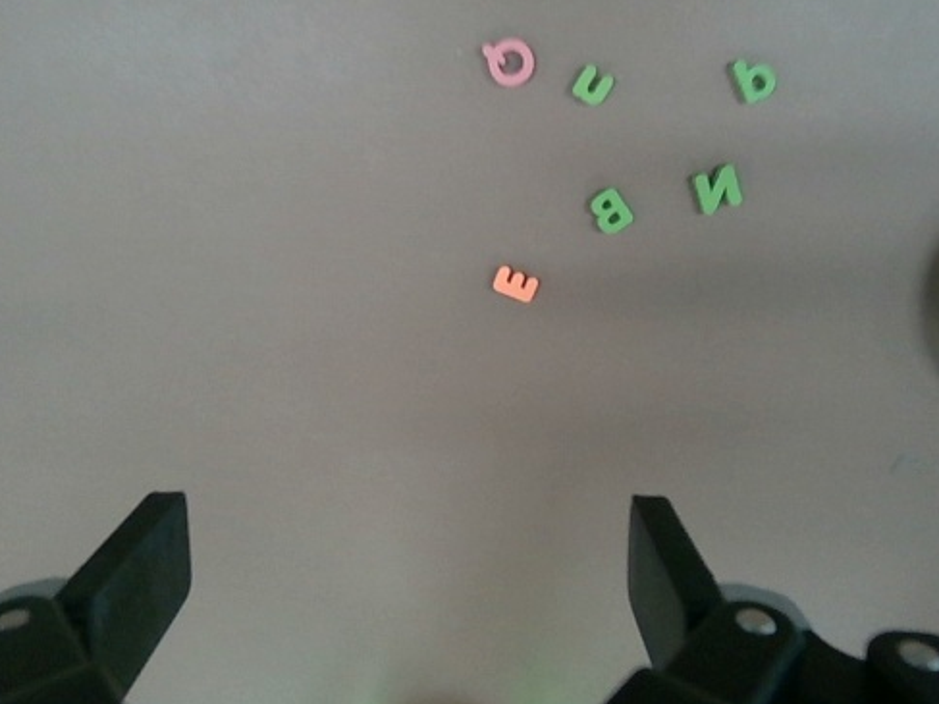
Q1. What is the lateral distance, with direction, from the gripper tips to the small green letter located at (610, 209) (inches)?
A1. Right by 5.0 inches.

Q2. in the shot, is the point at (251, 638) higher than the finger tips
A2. No.

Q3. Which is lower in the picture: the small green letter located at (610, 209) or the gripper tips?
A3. The gripper tips.

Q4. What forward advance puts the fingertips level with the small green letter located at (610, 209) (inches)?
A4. 16.1 inches.

